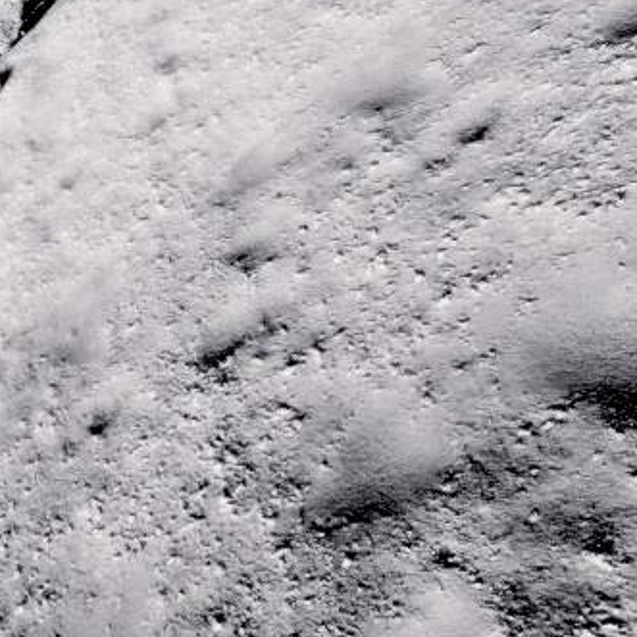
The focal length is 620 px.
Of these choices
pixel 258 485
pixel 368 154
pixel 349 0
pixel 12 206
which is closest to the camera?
pixel 258 485

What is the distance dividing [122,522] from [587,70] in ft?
16.2

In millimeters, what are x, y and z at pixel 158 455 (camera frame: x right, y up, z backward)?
(-1259, -1124, -5080)

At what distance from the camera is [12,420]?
6.74 meters

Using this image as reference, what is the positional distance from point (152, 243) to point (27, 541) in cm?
329

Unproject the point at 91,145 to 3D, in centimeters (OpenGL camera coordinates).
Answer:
(-295, 225, -892)

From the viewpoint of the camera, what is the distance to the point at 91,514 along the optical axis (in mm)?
5158

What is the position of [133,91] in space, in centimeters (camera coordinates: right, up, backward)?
(-240, 299, -900)

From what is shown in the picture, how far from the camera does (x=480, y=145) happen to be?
484 centimetres

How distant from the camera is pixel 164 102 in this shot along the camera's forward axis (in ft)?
27.8

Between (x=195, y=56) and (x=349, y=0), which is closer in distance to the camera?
(x=349, y=0)

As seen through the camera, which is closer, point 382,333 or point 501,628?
point 501,628

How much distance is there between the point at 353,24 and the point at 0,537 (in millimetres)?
6248

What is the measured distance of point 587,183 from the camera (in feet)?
13.0

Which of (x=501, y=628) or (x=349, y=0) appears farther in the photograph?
(x=349, y=0)

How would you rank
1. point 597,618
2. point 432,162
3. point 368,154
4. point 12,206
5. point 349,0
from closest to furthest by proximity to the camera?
1. point 597,618
2. point 432,162
3. point 368,154
4. point 349,0
5. point 12,206

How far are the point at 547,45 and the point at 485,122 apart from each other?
0.81 meters

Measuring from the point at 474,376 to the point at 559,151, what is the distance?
1.81 metres

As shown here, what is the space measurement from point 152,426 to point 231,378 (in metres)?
0.85

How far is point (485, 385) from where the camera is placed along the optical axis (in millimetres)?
3552

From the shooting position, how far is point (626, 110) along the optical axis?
13.5 ft

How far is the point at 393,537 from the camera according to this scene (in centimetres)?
330

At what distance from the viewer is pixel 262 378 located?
4860 mm
